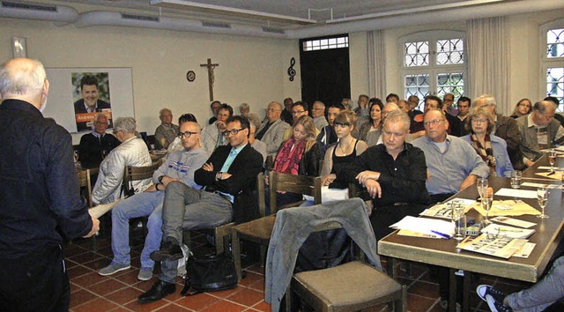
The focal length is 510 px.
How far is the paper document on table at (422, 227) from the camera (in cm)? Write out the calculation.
Edge pixels: (390, 226), (455, 233)
Actual size ~ 35.5 cm
Size in pixels = sqrt((455 - 390)**2 + (233 - 226)**2) = 65 px
Depth = focal length * actual size / size in pixels = 510 * 35.5 / 65 = 278.5 cm
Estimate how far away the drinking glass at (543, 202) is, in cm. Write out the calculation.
Edge pixels: (542, 186), (542, 218)
Actual size ~ 17.6 cm
Size in pixels = 218 - 186 = 32 px
Depth = focal length * actual size / size in pixels = 510 * 17.6 / 32 = 280.5 cm
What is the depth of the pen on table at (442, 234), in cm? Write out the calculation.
Edge pixels: (430, 230), (451, 238)
Actual size ~ 11.3 cm
Size in pixels = sqrt((451 - 430)**2 + (238 - 230)**2) = 22 px
Depth = focal length * actual size / size in pixels = 510 * 11.3 / 22 = 262.0 cm
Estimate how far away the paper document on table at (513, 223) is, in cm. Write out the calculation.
Edge pixels: (492, 218), (534, 226)
Actual size ~ 23.1 cm
Size in pixels = sqrt((534 - 492)**2 + (226 - 218)**2) = 43 px
Depth = focal length * actual size / size in pixels = 510 * 23.1 / 43 = 274.0 cm
